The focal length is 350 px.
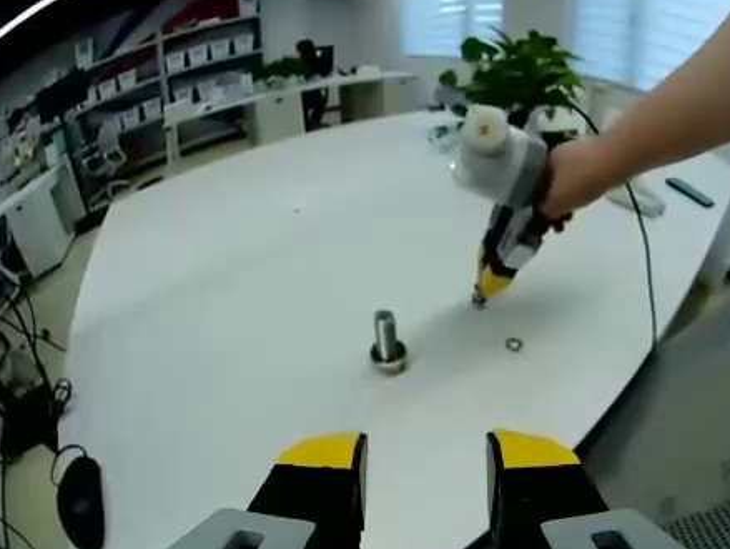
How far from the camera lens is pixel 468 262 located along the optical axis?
48.4 centimetres

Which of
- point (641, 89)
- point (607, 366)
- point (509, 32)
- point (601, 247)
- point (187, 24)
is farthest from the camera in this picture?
point (187, 24)

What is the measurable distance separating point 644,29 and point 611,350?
2584 mm

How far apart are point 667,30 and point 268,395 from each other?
282.0 cm

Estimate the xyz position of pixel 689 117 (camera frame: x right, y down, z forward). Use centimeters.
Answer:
(23.6, -12.3, 15.9)

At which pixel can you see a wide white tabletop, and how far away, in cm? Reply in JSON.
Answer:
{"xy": [233, 272], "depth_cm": 52.4}

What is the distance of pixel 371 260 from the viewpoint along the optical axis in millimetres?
510

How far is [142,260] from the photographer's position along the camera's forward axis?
59.9cm

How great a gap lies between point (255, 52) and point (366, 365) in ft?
17.433

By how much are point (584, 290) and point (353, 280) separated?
31.5cm

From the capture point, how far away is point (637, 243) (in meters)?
0.479

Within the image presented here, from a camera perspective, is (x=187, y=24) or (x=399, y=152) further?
(x=187, y=24)

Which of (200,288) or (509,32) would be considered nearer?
(200,288)

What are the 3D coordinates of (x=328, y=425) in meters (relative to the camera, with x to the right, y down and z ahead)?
(-0.037, 0.138, 0.306)

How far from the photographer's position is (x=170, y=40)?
3623 mm

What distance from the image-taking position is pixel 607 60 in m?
1.743

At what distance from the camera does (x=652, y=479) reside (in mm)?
192

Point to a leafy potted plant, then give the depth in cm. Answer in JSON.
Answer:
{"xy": [524, 70], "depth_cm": 76.8}

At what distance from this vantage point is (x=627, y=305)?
37.0cm
